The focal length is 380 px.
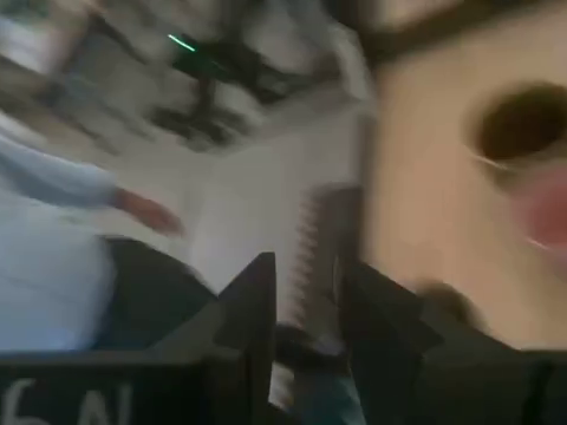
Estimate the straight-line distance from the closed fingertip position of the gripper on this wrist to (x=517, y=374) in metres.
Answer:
0.07

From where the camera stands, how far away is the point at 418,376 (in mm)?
62

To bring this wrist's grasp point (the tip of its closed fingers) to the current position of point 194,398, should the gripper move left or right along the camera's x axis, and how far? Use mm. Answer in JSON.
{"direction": "left", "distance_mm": 16}

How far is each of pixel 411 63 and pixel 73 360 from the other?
71.6 cm

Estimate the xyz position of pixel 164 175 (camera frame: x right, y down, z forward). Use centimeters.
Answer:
(-79.2, -24.8, 255.5)

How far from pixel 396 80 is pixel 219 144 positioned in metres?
1.67

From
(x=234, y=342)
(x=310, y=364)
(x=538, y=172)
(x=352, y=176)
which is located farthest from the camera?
(x=352, y=176)

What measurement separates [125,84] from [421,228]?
9.864 feet

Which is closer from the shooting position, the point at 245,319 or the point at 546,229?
the point at 245,319

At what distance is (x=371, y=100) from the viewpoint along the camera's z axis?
2.217 ft

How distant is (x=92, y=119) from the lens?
2.98 m

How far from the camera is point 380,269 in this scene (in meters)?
0.52

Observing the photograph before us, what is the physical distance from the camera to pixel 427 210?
51.6 centimetres

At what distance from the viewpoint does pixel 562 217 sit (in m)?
0.39

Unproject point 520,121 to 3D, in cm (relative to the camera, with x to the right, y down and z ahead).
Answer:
(25.3, -9.8, 41.6)

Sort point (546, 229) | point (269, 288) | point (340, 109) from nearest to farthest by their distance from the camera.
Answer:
point (269, 288)
point (546, 229)
point (340, 109)

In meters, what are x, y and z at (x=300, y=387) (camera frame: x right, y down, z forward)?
(0.022, 0.231, 0.507)

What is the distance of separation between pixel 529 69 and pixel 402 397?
0.59 m

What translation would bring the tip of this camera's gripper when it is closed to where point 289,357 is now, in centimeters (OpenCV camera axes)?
(0.1, 18.2, 42.6)

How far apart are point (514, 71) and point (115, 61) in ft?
9.96

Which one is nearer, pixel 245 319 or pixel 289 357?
pixel 245 319

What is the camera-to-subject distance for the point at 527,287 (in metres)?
0.40

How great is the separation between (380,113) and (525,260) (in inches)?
13.02

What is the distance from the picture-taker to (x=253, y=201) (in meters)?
1.86

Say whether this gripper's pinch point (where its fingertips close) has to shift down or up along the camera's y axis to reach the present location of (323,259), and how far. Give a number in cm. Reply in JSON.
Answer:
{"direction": "down", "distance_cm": 5.1}

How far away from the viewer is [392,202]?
55.5 cm

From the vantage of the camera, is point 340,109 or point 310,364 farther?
point 340,109
